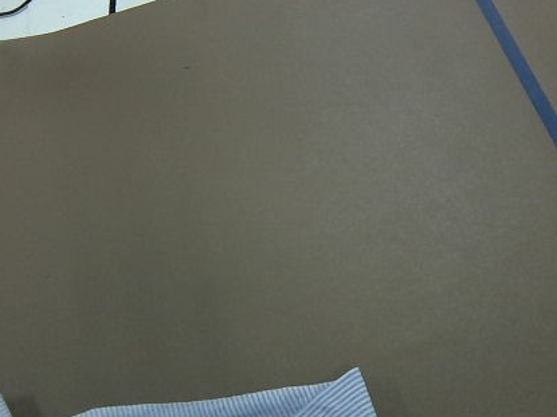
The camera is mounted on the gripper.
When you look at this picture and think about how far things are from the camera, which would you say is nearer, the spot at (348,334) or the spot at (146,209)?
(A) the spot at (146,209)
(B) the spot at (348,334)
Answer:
(B) the spot at (348,334)
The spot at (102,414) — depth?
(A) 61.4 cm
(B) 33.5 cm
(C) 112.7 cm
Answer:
(B) 33.5 cm
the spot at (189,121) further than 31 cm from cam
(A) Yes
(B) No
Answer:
(A) Yes
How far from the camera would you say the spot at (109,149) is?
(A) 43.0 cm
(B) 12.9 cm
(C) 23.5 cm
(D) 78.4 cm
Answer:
(A) 43.0 cm
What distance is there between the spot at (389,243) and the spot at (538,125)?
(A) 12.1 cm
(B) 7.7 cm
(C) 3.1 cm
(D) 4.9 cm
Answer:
(A) 12.1 cm
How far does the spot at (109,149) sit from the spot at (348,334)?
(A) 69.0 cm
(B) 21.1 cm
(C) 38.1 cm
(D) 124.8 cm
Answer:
(B) 21.1 cm
